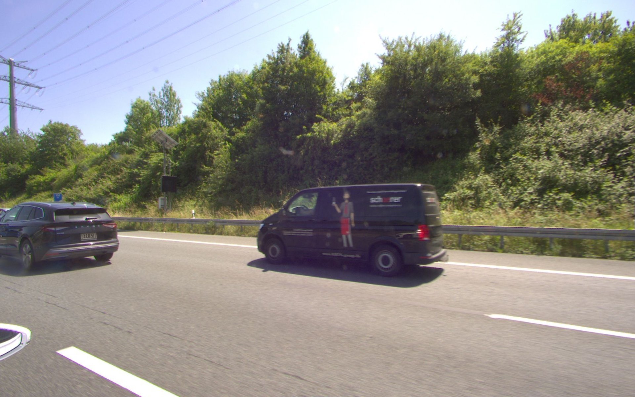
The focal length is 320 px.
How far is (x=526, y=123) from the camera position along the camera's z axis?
17.1 metres

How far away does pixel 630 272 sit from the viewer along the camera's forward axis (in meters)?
7.36

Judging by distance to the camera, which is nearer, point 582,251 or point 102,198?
point 582,251

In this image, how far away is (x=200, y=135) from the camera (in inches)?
1140

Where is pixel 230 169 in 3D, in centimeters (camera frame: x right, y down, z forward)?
(-696, -268, 2583)

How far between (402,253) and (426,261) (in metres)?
0.49

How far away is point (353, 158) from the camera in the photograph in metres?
21.1

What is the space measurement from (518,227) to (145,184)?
2872 cm

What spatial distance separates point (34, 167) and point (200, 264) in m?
57.6

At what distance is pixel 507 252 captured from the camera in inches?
416

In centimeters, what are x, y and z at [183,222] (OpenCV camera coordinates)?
(-813, 106, 1958)

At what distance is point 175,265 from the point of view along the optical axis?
325 inches

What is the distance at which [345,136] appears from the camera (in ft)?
71.3

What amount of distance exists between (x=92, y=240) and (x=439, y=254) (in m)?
8.15

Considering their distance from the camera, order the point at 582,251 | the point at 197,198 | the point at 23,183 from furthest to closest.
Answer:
1. the point at 23,183
2. the point at 197,198
3. the point at 582,251

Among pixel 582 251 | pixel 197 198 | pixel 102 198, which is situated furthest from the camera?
pixel 102 198

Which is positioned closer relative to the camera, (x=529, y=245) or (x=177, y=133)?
(x=529, y=245)

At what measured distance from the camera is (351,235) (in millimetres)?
7161

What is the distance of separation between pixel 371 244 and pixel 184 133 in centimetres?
3010

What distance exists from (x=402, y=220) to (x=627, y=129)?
46.3 ft

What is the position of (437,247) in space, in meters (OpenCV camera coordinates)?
(2.33, 0.80, 6.32)

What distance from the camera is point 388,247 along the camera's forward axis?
23.1ft

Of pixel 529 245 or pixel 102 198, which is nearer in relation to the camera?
pixel 529 245
